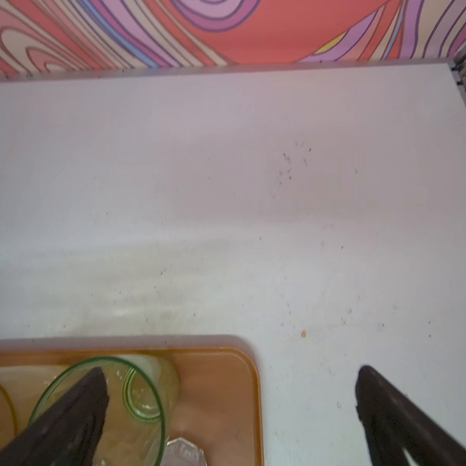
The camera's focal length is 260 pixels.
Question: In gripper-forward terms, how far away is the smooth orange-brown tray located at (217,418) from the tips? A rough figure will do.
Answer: approximately 10 cm

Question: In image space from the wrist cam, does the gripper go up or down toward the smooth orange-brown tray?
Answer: down

